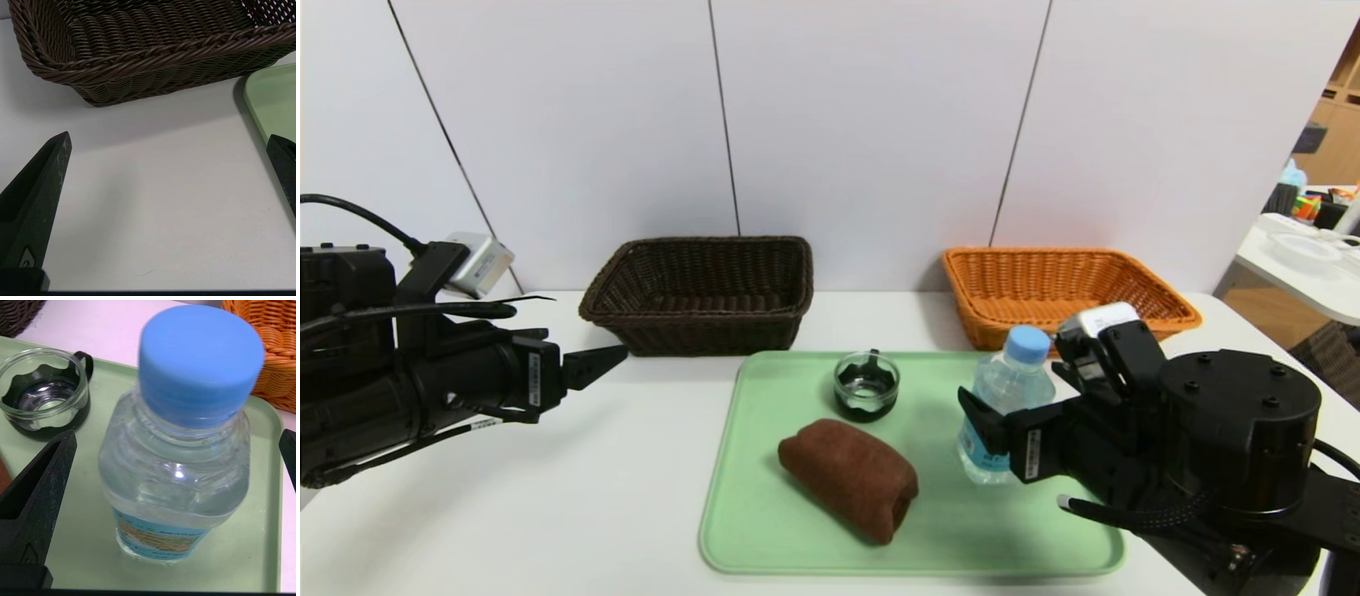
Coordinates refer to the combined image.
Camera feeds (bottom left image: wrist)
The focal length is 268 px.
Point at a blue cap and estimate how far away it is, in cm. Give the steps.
Pixel: (199, 361)
Edge pixels: (140, 342), (252, 390)
Span in pixels = sqrt((252 - 140)^2 + (390 - 342)^2) = 122 px
Physical span: about 3.0 cm
Distance = focal length * physical span / span in pixels = 268 * 3.0 / 122 = 6.6 cm
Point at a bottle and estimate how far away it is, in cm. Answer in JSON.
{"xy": [176, 464], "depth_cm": 8.8}
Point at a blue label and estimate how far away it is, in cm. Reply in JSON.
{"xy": [155, 535], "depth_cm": 12.5}
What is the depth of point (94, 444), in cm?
24.9
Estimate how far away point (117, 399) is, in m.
0.279
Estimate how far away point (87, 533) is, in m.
0.208
